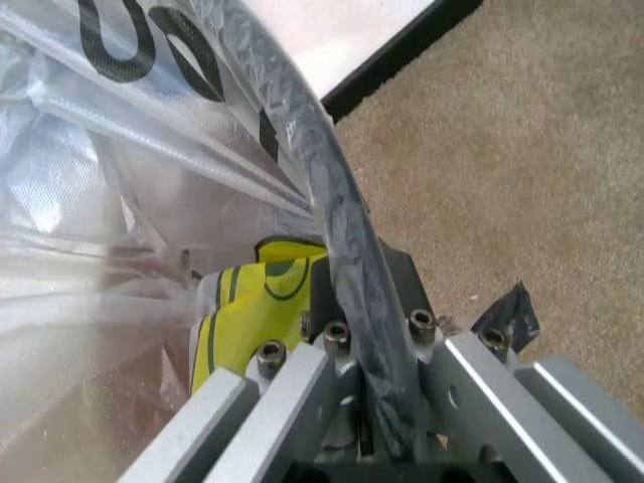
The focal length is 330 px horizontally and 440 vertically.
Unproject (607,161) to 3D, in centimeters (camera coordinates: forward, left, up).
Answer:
(37.5, -33.3, 7.2)

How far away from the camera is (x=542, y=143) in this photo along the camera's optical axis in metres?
0.410

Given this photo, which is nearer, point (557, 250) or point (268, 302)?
point (268, 302)

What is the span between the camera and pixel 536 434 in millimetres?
59

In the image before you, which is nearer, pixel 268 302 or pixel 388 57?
pixel 268 302

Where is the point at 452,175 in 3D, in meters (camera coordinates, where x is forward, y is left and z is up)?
(0.446, -0.182, 0.071)

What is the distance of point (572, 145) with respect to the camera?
15.57 inches

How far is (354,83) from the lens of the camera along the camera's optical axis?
0.505 metres

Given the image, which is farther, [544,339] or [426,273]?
[426,273]

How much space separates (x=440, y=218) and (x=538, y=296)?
5.16 inches

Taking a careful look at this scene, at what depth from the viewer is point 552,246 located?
37.5 centimetres

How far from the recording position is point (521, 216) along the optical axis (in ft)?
1.302

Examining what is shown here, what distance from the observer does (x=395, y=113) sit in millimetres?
505

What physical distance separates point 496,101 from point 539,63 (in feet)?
0.214

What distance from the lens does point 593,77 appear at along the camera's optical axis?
407mm

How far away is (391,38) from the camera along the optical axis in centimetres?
48.4

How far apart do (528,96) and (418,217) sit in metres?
0.189

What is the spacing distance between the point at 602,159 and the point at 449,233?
180 millimetres

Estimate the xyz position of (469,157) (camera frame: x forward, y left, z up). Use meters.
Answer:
(0.443, -0.204, 0.089)

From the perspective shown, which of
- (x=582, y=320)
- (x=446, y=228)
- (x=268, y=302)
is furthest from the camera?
(x=446, y=228)

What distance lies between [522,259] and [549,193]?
7.0cm

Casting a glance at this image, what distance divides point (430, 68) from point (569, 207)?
24.3cm

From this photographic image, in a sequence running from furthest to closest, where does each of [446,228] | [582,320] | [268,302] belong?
[446,228] > [582,320] > [268,302]
